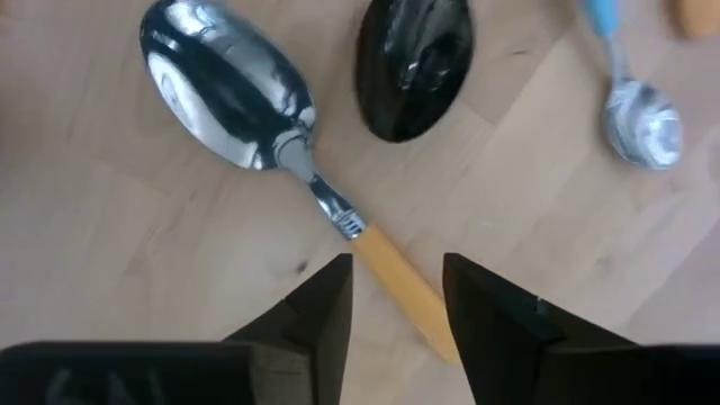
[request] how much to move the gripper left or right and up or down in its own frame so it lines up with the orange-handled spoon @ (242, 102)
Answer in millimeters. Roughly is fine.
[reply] left by 47; up by 46
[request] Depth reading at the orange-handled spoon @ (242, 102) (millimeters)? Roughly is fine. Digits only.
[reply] 112
